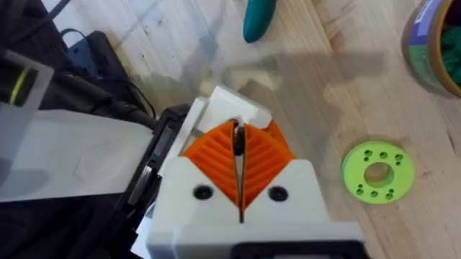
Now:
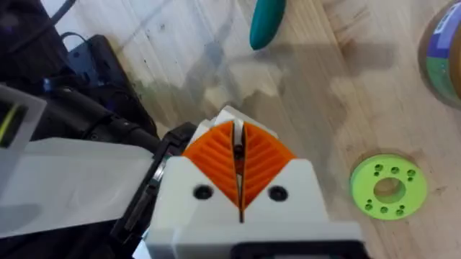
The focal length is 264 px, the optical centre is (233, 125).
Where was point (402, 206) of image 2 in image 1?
[391, 190]
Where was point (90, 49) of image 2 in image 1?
[89, 44]
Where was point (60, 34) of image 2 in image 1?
[59, 31]
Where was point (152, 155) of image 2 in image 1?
[151, 131]
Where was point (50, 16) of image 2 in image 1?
[49, 10]
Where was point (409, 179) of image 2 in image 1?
[397, 163]
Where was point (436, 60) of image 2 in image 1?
[417, 47]
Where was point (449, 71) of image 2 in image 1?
[428, 56]
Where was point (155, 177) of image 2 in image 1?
[156, 151]
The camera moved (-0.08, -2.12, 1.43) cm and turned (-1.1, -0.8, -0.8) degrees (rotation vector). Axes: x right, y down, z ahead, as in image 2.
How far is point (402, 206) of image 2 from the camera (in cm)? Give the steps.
Match in image 1: (391, 190)
Lens distortion: small
With the camera's turn undone = (391, 190) rotated by (1.1, 0.8, 0.8) degrees = (394, 187)
Shift in y = 187 - 206 = -19 px
Pixels from centre = 187 - 125 = 62 px
Depth = (focal length · move down - pixels from centre · move ahead) / shift = (264 · (-2.12) - 62 · 1.43) / (-19) = (-559.68 - 88.66) / (-19) = -648.34 / (-19) = 34.1 cm
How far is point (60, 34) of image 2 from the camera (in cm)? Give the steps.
Match in image 1: (59, 31)
Lens distortion: small
With the camera's turn undone = (59, 31) rotated by (1.1, 0.8, 0.8) degrees = (64, 24)
Shift in y = 24 - 34 = -10 px
Pixels from centre = 24 - 125 = -101 px
Depth = (focal length · move down - pixels from centre · move ahead) / shift = (264 · (-2.12) - (-101) · 1.43) / (-10) = (-559.68 - (-144.43)) / (-10) = -415.25 / (-10) = 41.5 cm
